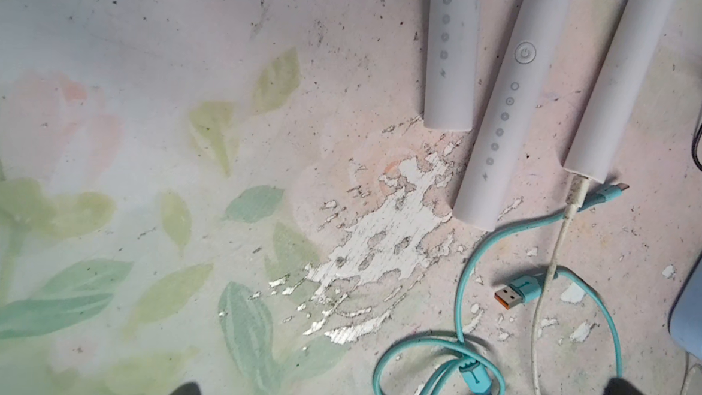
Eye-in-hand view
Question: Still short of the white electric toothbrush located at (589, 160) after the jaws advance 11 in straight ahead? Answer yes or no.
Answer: no

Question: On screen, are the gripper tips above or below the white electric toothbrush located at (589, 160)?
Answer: In the camera image, the gripper tips are below the white electric toothbrush located at (589, 160).

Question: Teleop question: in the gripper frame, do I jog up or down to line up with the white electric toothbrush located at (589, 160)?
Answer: Shift down.

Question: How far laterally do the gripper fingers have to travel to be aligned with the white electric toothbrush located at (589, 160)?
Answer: It comes to 11.1 cm to the right.

